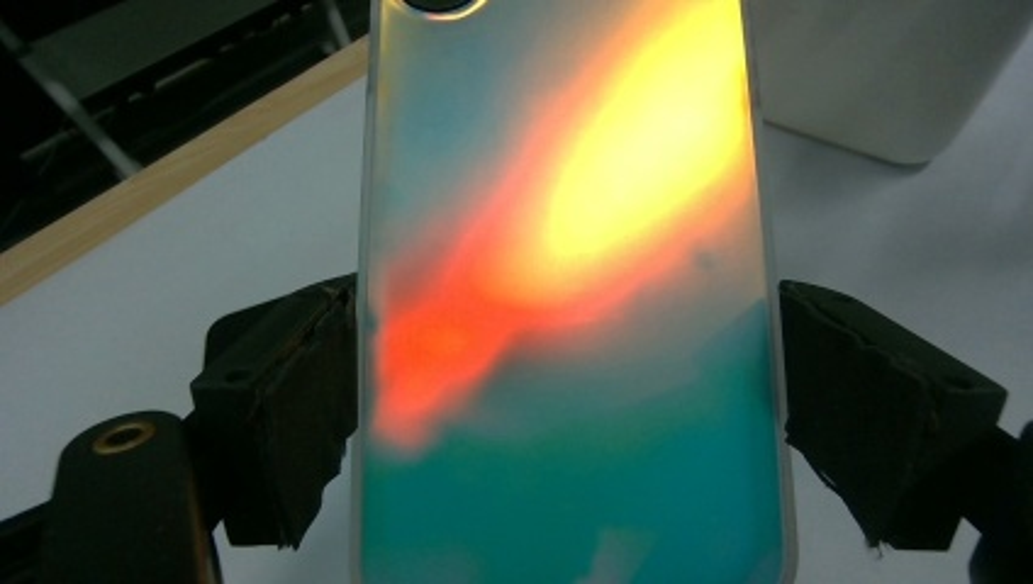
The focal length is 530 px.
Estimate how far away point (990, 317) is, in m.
0.216
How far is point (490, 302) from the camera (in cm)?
8.0
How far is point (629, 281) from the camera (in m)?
0.082
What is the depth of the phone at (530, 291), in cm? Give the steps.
True size ≈ 6.3 cm
Edges: (361, 291), (768, 291)
Size in pixels = 768 − 361 = 407 px
Depth = focal length × true size / size in pixels = 530 × 6.3 / 407 = 8.2 cm
